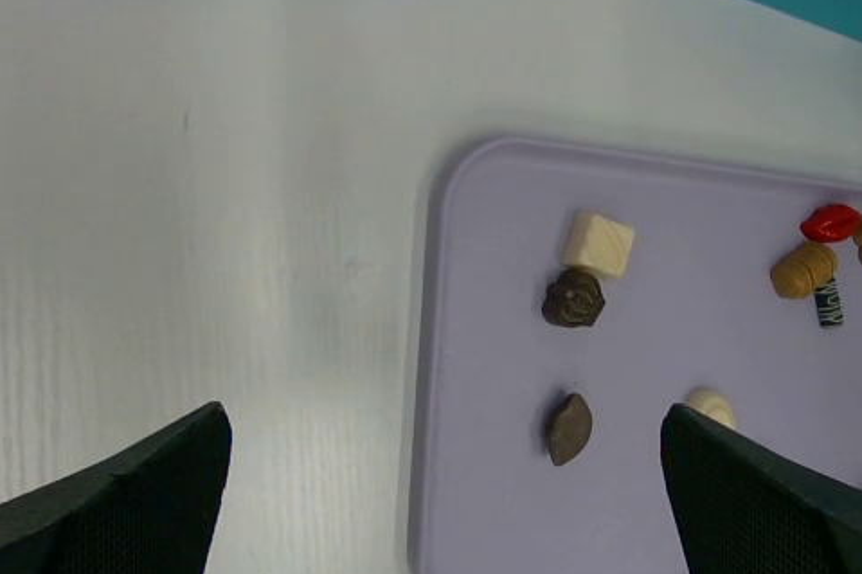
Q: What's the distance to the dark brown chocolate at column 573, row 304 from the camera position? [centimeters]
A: Around 30.7 cm.
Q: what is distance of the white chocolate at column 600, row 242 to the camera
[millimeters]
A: Approximately 311 mm.
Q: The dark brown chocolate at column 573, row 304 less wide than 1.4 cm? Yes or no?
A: no
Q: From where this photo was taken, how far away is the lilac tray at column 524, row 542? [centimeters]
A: It's 32.9 cm away.
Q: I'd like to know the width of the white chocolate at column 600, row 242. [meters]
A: About 0.027 m across.
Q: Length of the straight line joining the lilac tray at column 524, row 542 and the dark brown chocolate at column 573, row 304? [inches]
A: Around 4.5 in, point to point.
